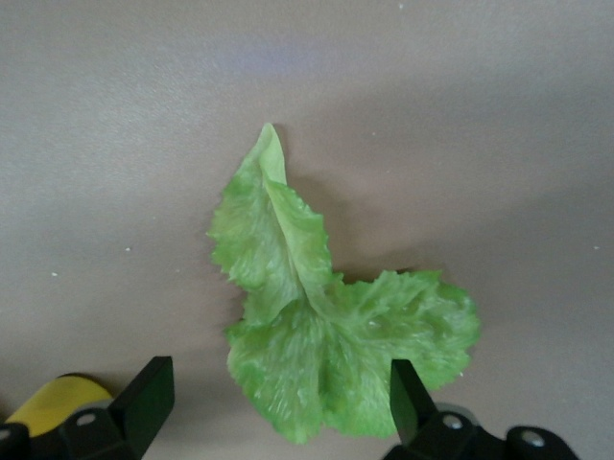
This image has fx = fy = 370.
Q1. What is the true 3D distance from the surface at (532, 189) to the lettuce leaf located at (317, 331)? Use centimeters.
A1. 12.2

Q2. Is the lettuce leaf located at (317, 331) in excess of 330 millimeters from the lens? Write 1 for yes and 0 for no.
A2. 0

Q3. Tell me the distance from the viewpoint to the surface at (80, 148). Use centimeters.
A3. 17.1

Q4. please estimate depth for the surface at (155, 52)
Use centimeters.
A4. 15.8

